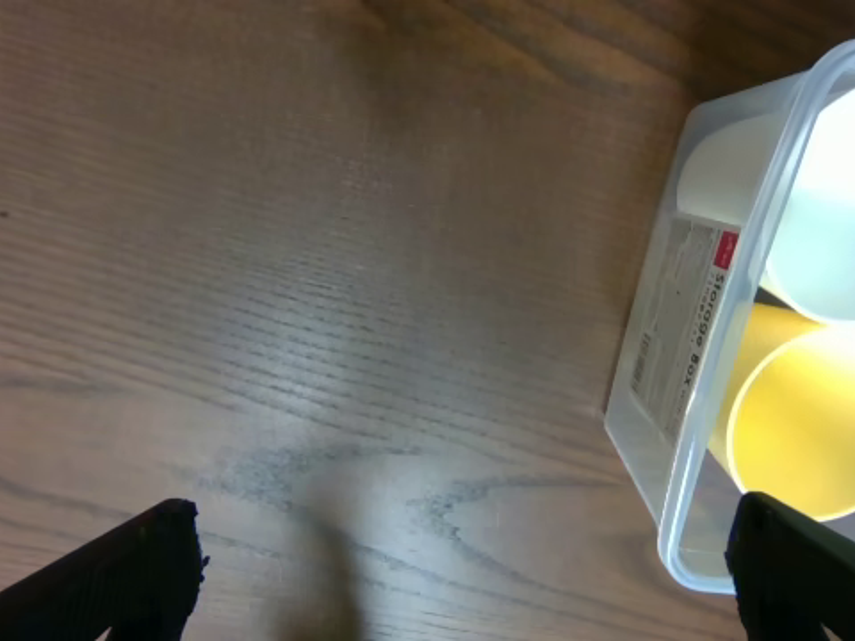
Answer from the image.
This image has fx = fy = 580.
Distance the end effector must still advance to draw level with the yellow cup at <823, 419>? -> ~12.2 cm.
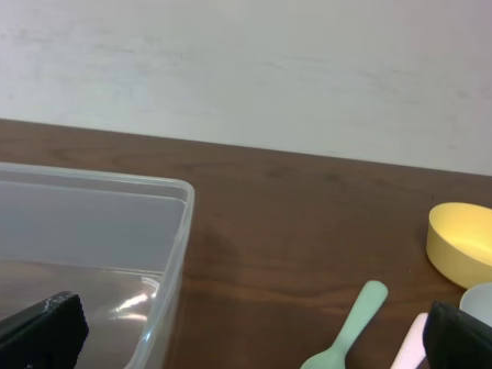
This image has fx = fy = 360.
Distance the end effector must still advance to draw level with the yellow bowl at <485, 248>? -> ~28.1 cm.
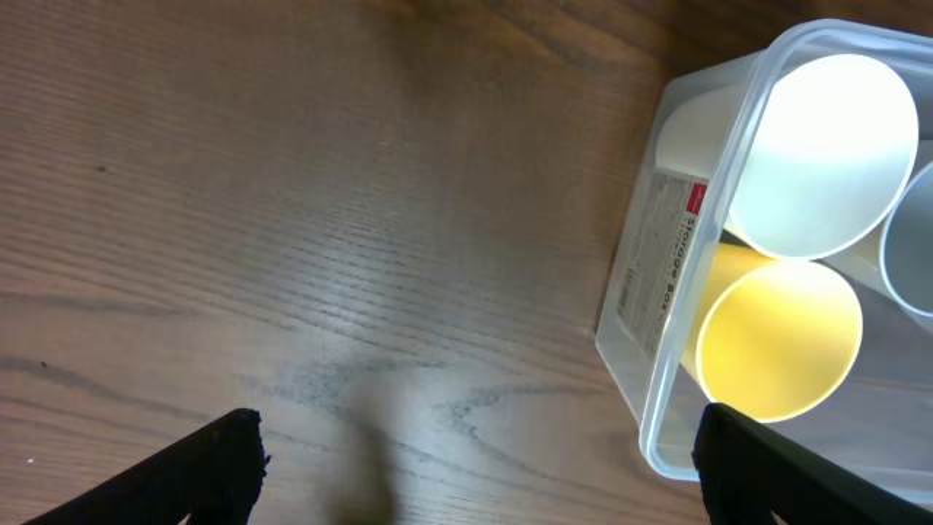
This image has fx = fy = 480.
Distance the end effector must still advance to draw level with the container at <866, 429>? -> ~17.9 cm.
